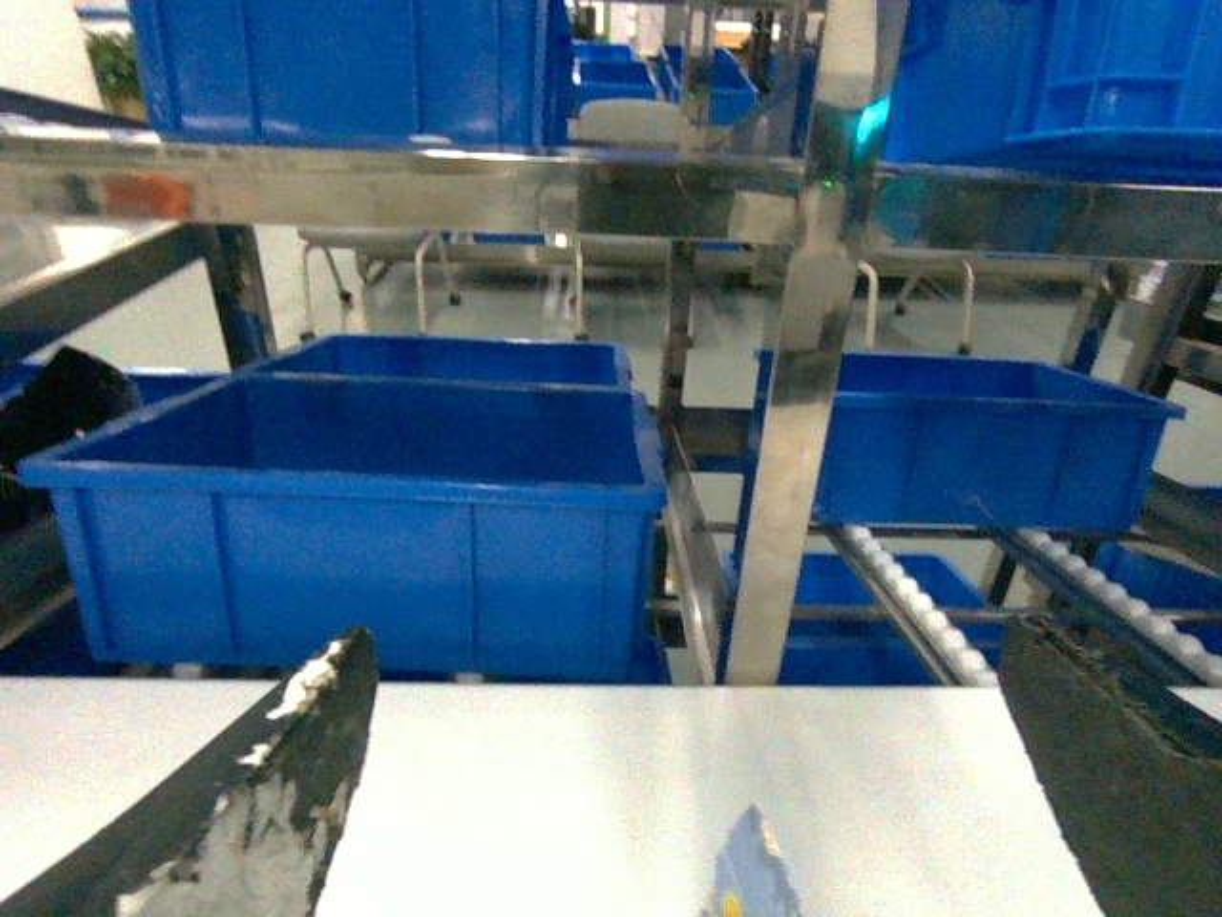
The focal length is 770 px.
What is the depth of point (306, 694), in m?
0.081
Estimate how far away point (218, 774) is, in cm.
7.0
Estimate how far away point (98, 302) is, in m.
0.874
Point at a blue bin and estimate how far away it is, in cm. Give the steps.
Position in the image: (243, 520)
Edge pixels: (58, 512), (651, 536)
Size in pixels = √((651 - 58)² + (536 - 512)²) = 593 px
Physical size ≈ 44.0 cm
Distance from the camera = focal length · physical size / size in pixels = 770 · 44.0 / 593 = 57.1 cm
